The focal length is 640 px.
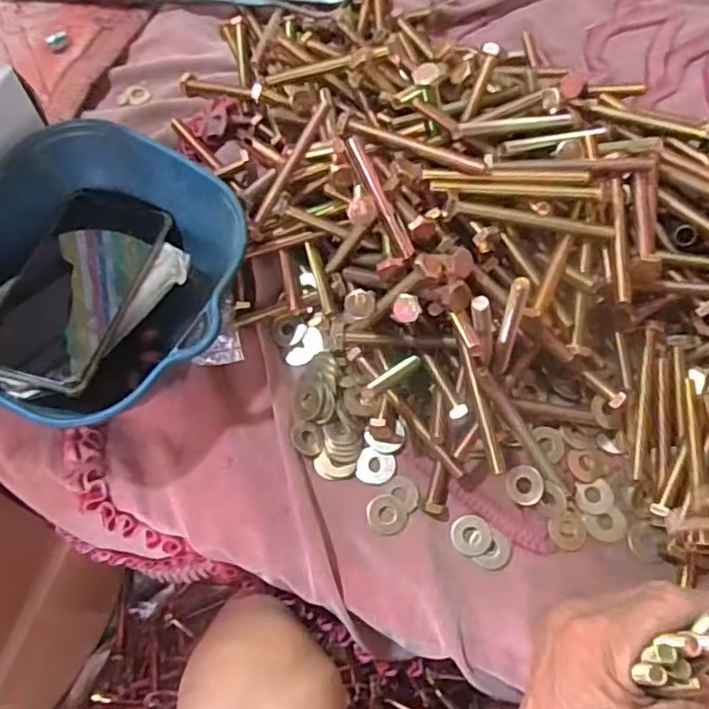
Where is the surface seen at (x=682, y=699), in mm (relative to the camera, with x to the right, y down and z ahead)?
(154, 163, 306)

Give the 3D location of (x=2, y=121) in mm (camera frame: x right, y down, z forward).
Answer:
(-236, -156, 417)

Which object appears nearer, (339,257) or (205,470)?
(205,470)

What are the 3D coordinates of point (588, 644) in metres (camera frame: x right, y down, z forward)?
(0.112, 0.140, 0.311)

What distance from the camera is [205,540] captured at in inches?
15.88

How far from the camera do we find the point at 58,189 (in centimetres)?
43.9

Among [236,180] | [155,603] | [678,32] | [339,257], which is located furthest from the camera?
[155,603]

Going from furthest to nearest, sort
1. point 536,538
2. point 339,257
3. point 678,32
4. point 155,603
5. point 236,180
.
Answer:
point 155,603 > point 678,32 > point 236,180 > point 339,257 > point 536,538

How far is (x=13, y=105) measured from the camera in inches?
16.64

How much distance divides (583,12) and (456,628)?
1.716ft

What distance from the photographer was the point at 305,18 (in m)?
0.555

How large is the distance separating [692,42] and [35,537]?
0.759 metres

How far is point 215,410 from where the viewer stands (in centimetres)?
42.6

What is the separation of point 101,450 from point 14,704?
1.344 ft

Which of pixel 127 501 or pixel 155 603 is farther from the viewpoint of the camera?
pixel 155 603

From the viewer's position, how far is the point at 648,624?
1.009 feet

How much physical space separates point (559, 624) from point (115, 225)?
393 mm

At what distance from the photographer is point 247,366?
17.25 inches

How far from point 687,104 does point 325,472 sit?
43.3 cm

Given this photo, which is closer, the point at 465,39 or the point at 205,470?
the point at 205,470

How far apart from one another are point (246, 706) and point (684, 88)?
0.577m

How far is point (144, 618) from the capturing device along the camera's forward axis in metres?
0.768

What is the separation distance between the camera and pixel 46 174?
43.2 cm
